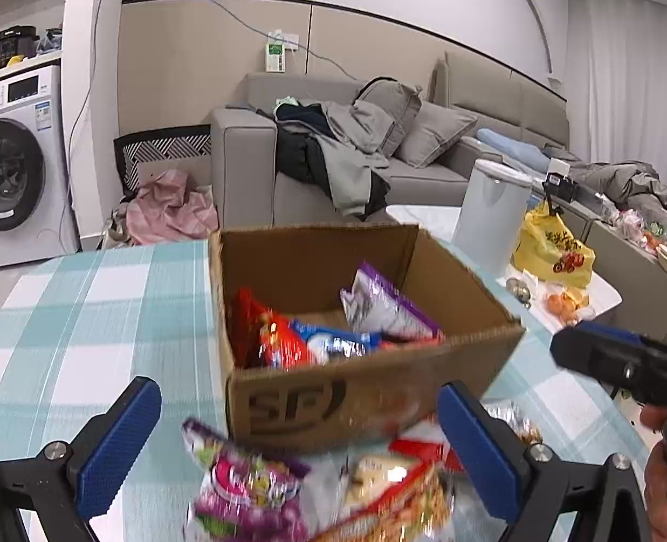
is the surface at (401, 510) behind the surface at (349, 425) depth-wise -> No
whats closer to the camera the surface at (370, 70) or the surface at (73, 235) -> surface at (73, 235)
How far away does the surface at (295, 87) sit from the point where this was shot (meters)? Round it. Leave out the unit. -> 1.8
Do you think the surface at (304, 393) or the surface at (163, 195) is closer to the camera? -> surface at (304, 393)
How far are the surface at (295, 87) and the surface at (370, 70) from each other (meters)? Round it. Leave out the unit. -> 0.6
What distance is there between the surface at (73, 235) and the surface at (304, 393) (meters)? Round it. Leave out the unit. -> 1.7
